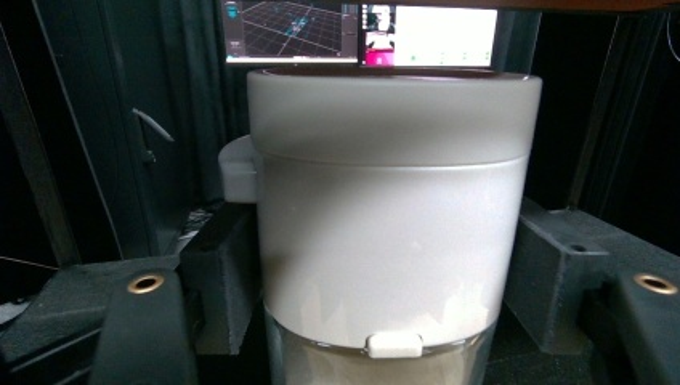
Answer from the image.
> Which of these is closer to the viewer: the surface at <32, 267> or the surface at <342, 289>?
In this photo, of the surface at <32, 267> and the surface at <342, 289>, the one closer to the camera is the surface at <342, 289>.
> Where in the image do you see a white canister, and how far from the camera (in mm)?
<393, 217>, 63 millimetres
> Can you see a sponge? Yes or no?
No
